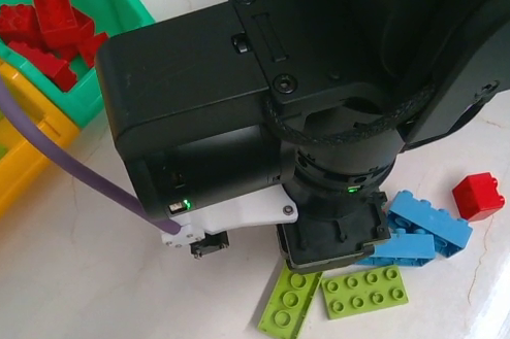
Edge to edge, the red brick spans 0.03 metres.
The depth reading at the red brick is 0.32 metres.
